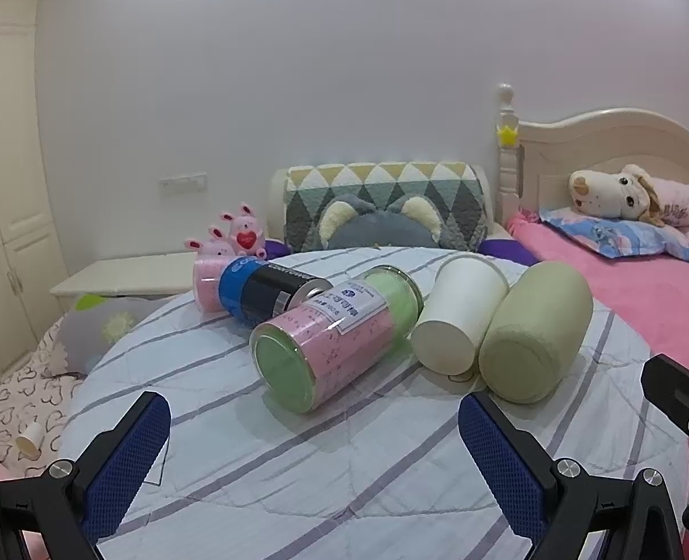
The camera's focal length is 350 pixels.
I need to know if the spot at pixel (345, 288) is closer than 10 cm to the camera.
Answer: no
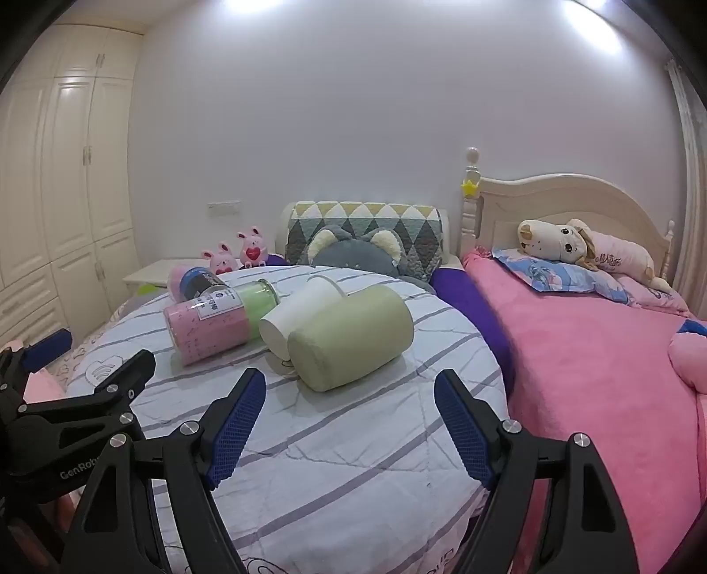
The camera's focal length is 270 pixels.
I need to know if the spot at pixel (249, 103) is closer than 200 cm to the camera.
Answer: yes
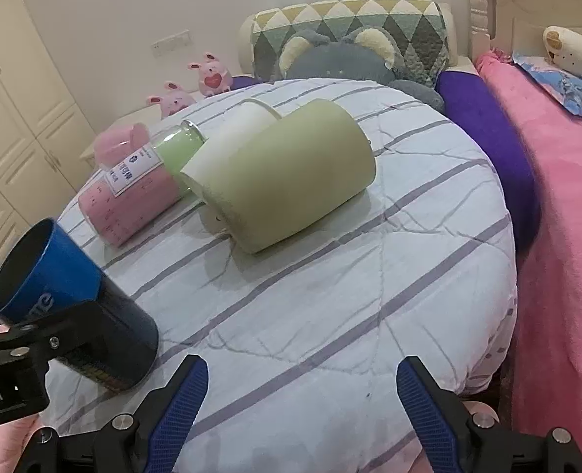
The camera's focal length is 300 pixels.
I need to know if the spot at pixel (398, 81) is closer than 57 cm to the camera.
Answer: no
